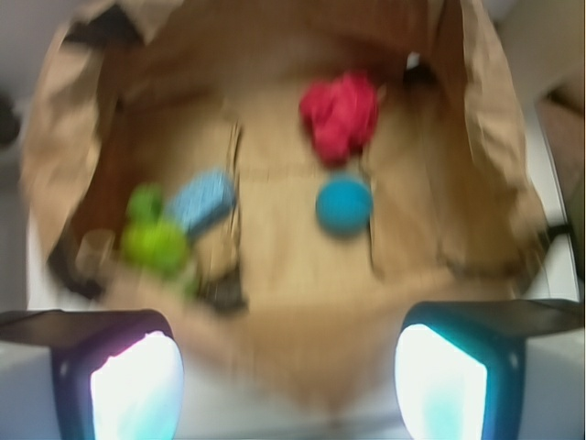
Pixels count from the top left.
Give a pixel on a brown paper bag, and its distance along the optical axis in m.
<495, 101>, 0.143 metres
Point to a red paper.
<341, 115>
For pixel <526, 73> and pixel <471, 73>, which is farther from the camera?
pixel <526, 73>
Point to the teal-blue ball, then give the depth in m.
<345, 204>, 0.200 metres
